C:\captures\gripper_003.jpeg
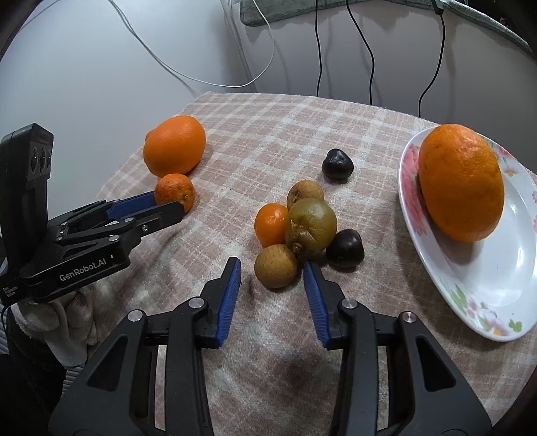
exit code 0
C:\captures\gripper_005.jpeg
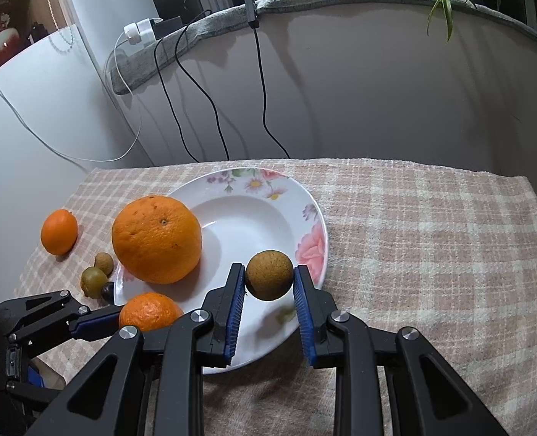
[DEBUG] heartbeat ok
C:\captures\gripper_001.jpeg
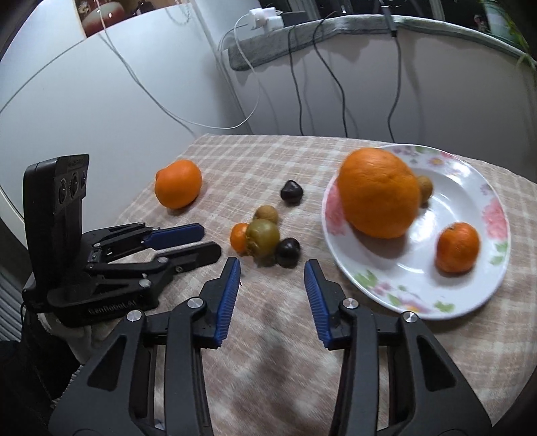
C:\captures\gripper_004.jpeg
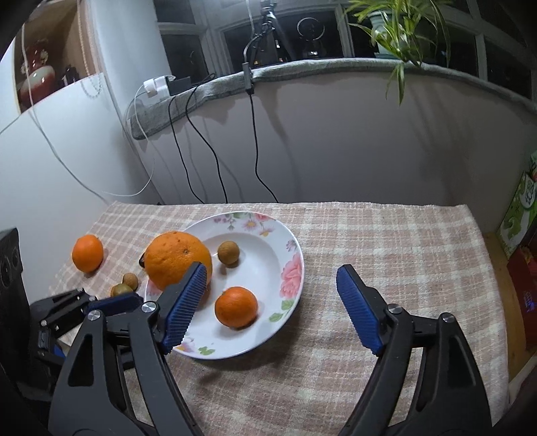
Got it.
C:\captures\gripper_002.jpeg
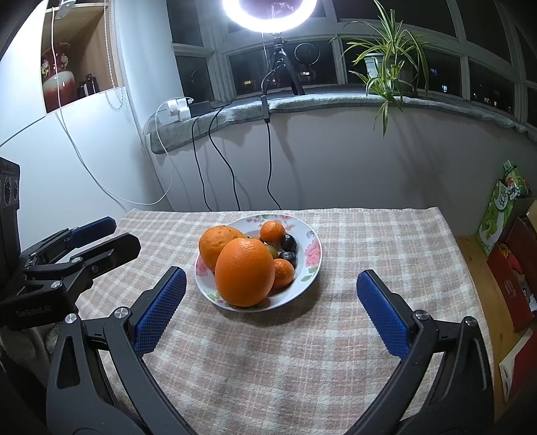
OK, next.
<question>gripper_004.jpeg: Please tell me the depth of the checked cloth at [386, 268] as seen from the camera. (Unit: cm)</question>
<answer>18.9</answer>
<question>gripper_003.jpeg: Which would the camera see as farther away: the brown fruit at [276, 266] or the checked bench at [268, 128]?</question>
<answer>checked bench</answer>
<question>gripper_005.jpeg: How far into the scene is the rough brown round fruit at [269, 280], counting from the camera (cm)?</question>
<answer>11.2</answer>
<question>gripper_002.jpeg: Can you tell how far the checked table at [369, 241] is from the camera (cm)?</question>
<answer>29.9</answer>
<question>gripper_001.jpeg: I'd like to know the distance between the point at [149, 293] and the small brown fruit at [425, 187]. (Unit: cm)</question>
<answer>23.0</answer>
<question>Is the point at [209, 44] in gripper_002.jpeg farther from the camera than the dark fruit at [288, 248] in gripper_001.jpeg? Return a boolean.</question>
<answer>True</answer>
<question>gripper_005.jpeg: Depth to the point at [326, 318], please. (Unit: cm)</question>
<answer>8.0</answer>
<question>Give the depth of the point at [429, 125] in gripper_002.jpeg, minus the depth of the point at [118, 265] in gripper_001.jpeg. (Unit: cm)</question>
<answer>25.7</answer>
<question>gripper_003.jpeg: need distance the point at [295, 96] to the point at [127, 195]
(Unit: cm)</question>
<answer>27.4</answer>
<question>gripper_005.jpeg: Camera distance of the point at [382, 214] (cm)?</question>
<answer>18.5</answer>
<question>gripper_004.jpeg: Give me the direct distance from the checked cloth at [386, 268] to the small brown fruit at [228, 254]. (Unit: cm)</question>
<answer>17.3</answer>
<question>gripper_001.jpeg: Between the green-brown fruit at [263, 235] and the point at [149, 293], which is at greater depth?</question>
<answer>green-brown fruit at [263, 235]</answer>
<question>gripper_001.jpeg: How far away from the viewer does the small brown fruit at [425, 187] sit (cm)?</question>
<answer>15.0</answer>
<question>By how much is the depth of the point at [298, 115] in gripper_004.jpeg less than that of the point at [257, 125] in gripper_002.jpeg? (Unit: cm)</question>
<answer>11.4</answer>
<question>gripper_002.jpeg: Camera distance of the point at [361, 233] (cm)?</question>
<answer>31.5</answer>
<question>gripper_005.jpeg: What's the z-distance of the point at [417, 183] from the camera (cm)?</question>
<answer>19.4</answer>
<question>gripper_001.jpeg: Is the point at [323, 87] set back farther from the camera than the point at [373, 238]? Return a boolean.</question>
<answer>True</answer>
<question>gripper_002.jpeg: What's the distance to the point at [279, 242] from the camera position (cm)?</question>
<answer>30.0</answer>
